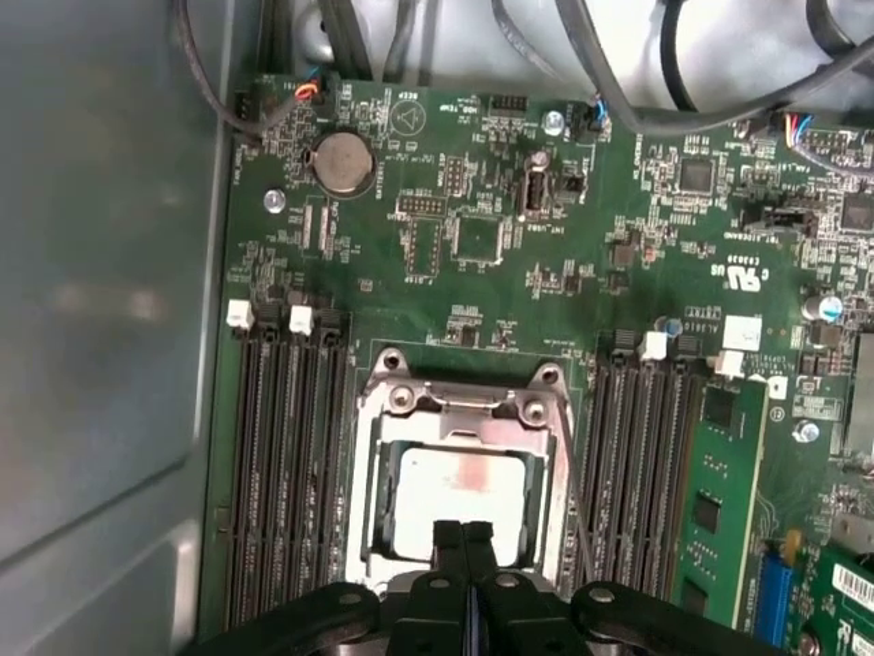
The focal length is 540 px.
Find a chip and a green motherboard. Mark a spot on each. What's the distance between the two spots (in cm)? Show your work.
Chip: pixel (697, 171), depth ≈ 18.7 cm
Green motherboard: pixel (484, 235), depth ≈ 18.9 cm
Offset in the image plane ≈ 7.7 cm
Depth offset = 18.9 − 18.7 = 0.2 cm
Straight-line distance = √(offset in the image plane² + depth offset²) = √(7.7² + 0.2²) = 7.7 cm
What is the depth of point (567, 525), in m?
0.192
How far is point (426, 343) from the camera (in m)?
0.191
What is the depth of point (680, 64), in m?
0.197
